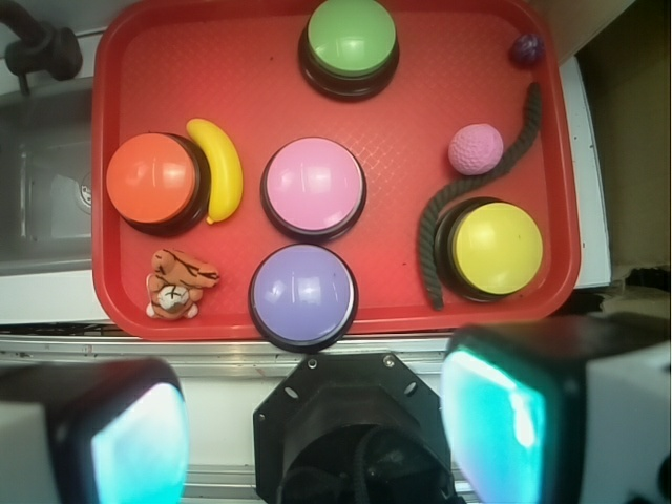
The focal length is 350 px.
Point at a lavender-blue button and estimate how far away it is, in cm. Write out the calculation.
Pixel: (301, 295)
Edges: (250, 297), (355, 297)
Size in pixels = 355 - 250 = 105 px
Actual size: about 7.8 cm
Depth = focal length * actual size / size in pixels = 350 * 7.8 / 105 = 26.0 cm
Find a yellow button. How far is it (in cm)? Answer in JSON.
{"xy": [497, 246], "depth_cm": 25.7}
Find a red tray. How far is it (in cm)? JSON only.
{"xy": [126, 72], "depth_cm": 29.9}
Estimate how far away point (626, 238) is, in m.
0.291
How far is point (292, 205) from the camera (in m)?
0.267
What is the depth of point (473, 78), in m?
0.305
